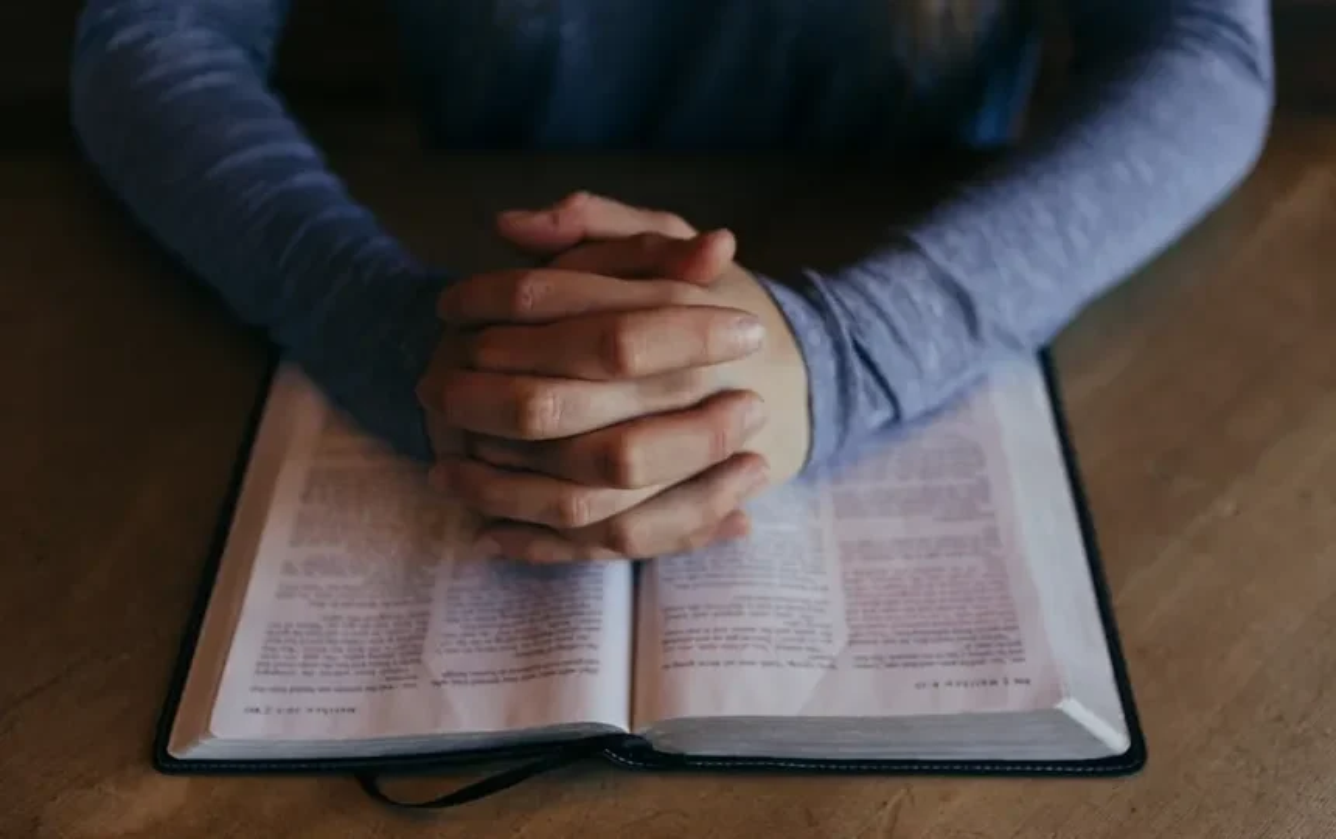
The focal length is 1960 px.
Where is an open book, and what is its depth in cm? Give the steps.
Location: (665, 640)
Edge pixels: (199, 625), (1100, 609)
Size in pixels = √((1100 − 199)² + (625 − 609)²) = 901 px
Real size ≈ 28.0 cm
Distance from the camera = focal length × real size / size in pixels = 1960 × 28.0 / 901 = 60.9 cm
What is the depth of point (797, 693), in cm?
58.5
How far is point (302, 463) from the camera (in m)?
0.66
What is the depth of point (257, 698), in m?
0.60
